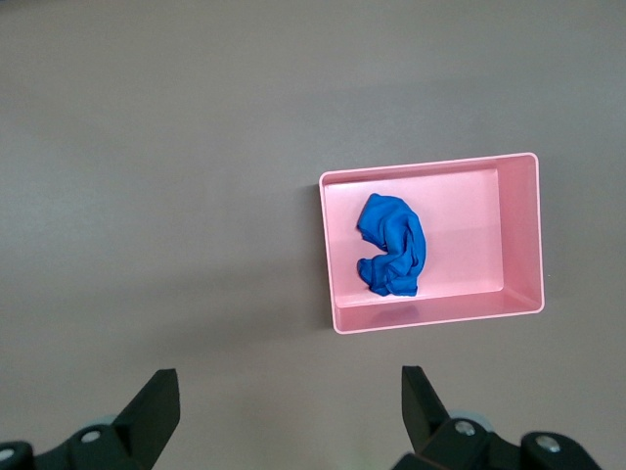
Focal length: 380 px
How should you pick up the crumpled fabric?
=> Pinch a raised fold of the fabric between your fingers and lift it slowly.
Estimate the camera's range to the spot at pixel (x=533, y=80).
=> Roughly 625 millimetres from the viewpoint.
The spot at pixel (x=500, y=284) — depth?
=> It's 660 millimetres away.
Now find how far the pink bin @ (x=430, y=318) is from the spot at pixel (x=68, y=226).
=> Estimated: 619 millimetres.
How much distance separates the camera from the pink bin @ (x=430, y=318)?
=> I'd say 584 millimetres.
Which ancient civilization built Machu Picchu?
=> The Inca
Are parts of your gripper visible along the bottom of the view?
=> Yes, dark gripper parts can be seen along the bottom.
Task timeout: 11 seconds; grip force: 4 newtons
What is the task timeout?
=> The task timeout is 11 seconds.
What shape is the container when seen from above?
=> It is a rectangle with rounded corners.
